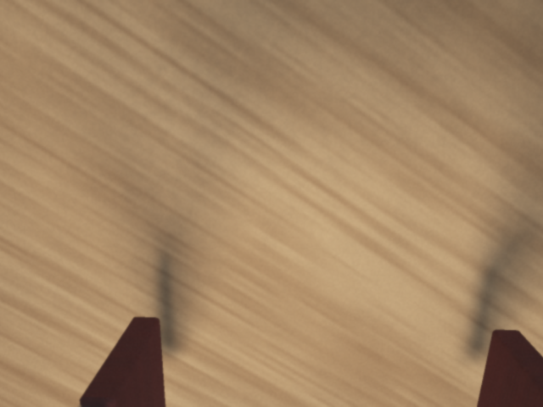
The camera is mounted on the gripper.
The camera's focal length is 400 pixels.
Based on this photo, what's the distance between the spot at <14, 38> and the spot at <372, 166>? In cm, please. 8.3 centimeters
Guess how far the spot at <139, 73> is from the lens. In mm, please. 89 millimeters
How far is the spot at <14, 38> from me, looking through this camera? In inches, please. 3.4 inches
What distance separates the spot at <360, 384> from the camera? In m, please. 0.109 meters
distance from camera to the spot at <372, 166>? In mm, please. 93 millimeters
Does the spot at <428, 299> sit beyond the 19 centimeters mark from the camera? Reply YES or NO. NO
